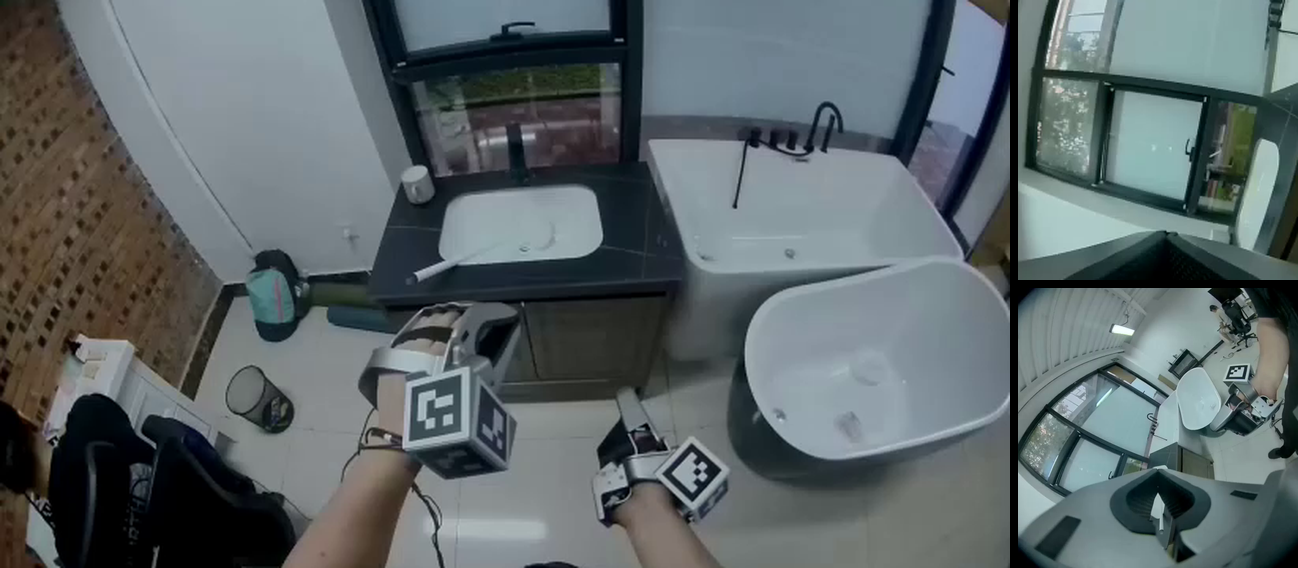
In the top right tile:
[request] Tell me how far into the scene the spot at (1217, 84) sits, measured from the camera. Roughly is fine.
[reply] About 166 cm from the camera.
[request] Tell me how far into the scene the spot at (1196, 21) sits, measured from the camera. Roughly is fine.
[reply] About 165 cm from the camera.
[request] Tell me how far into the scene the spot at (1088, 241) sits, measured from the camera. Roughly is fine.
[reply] About 177 cm from the camera.
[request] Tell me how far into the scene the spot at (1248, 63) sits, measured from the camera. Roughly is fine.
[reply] About 157 cm from the camera.
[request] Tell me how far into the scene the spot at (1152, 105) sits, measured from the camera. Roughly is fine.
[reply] About 182 cm from the camera.
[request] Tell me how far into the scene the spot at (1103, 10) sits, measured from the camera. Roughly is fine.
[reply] About 189 cm from the camera.
